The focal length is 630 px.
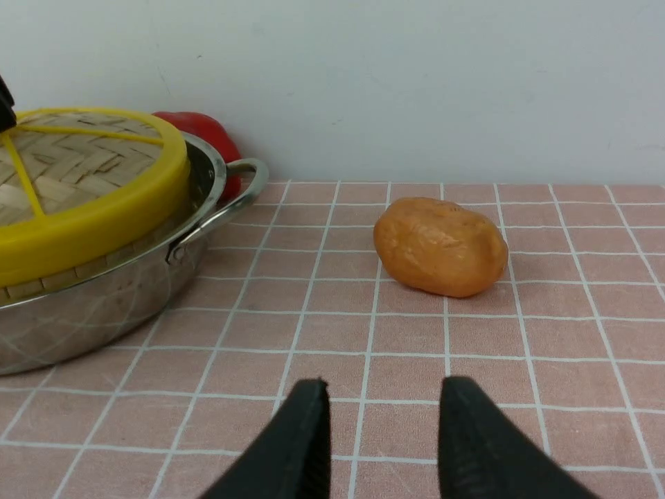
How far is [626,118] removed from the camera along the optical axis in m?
0.438

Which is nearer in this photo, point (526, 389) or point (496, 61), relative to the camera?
point (526, 389)

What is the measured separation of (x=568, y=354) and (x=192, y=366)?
18.5 centimetres

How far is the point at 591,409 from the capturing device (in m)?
0.274

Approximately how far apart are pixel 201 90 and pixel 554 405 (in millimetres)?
339

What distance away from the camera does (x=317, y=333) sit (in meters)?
0.330

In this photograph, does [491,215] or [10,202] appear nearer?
[10,202]

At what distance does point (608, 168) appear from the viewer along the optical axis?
460 millimetres

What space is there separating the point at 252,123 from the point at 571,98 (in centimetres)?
23.4

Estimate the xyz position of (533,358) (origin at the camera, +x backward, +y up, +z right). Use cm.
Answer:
(-30.3, -5.3, 9.8)

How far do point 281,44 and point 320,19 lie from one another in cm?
3.4

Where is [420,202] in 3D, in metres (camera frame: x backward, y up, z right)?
(-0.357, 0.027, 0.050)

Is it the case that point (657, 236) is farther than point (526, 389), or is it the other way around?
point (657, 236)

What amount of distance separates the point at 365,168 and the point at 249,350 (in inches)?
8.60

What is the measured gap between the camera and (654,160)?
0.451 metres

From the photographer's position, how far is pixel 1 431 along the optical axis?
286 millimetres

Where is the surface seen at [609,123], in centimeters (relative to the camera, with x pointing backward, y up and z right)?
(-44.1, 8.9, 19.5)

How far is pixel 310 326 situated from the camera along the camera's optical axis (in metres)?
0.334

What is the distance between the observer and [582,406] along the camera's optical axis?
27.6cm

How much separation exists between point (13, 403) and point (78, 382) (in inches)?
1.15

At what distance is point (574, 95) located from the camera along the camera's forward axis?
1.425ft
